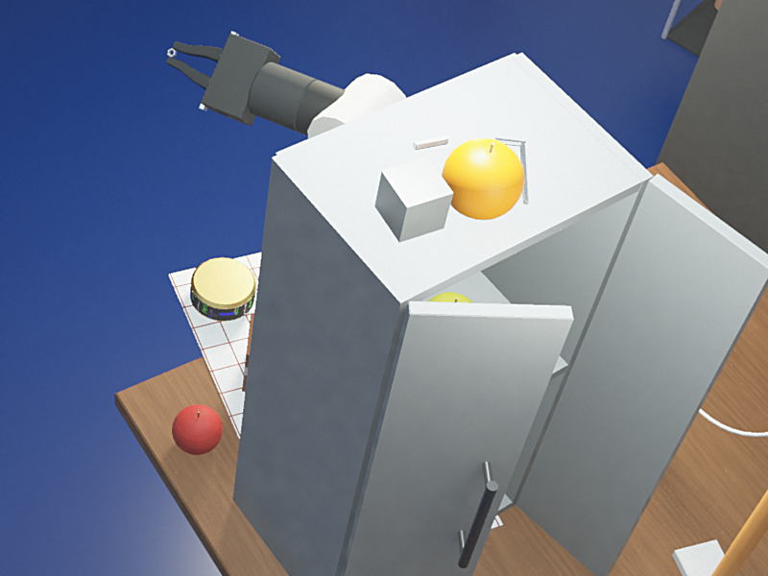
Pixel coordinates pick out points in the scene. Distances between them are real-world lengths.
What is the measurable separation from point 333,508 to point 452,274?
36.5cm

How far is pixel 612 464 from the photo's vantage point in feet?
5.076

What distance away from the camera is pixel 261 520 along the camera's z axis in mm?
1630

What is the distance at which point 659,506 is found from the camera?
5.786 feet

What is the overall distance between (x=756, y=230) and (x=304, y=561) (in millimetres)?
867

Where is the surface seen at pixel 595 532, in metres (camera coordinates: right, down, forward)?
(0.243, 0.281, 1.636)

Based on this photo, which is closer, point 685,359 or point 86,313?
point 685,359

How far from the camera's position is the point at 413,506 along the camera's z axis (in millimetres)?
1392

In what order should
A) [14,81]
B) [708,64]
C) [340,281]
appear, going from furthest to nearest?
[14,81]
[708,64]
[340,281]

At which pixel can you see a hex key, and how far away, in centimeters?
(523,160), 127.7 centimeters

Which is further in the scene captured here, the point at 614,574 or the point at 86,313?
the point at 86,313

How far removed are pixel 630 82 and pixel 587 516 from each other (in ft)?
6.035

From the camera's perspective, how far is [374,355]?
1233mm

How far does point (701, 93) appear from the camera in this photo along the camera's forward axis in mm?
2033

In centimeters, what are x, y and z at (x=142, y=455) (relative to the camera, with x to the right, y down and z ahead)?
(-41.9, 29.1, 247.0)

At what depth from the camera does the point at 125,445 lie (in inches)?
97.54

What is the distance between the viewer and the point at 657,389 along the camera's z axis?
143.1 centimetres

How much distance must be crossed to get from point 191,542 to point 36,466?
30.2 cm
